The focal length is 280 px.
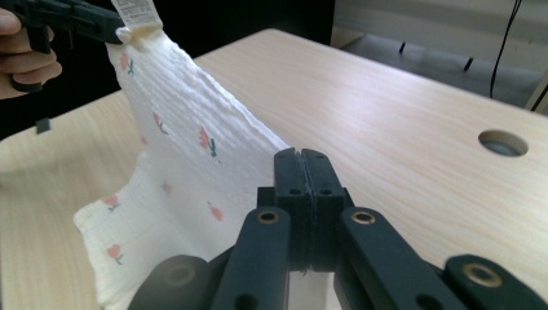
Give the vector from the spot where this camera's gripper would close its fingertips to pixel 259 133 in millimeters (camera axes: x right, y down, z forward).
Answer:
(-17, -19, 49)

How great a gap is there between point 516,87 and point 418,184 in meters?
1.594

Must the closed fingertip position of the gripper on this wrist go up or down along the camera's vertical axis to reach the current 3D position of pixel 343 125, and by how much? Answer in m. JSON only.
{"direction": "up", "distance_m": 0.047}

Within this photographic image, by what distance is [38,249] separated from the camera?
0.300 metres

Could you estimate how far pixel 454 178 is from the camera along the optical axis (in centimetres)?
30.7

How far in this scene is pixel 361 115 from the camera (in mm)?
405

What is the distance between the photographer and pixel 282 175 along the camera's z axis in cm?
9.3

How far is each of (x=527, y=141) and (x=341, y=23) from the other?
153.4 centimetres

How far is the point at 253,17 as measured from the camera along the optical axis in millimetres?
1051

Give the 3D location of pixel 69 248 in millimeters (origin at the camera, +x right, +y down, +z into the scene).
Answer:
(-217, 100, 296)

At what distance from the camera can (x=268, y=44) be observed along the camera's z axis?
2.072ft

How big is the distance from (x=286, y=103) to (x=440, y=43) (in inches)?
49.58

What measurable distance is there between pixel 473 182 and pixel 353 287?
0.304 meters

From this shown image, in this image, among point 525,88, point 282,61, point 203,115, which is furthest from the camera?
point 525,88

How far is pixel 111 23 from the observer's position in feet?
0.803

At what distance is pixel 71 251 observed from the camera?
293mm

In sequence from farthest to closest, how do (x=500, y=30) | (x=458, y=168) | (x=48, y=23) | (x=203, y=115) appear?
(x=500, y=30), (x=458, y=168), (x=48, y=23), (x=203, y=115)

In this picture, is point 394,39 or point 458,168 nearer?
point 458,168

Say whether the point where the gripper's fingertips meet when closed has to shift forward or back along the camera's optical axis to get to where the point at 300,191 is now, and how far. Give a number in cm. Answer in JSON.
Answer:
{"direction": "back", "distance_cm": 2.9}

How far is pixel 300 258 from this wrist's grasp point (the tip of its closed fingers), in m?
0.038

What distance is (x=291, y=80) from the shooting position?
1.645ft

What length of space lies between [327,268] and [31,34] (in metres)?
0.350

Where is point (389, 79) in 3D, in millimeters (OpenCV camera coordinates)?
(194, -126, 467)

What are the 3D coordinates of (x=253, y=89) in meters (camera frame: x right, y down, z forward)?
(-0.034, -0.113, 0.492)

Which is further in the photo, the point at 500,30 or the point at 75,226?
the point at 500,30

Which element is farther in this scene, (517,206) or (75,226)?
(75,226)

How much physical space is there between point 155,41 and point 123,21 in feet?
0.117
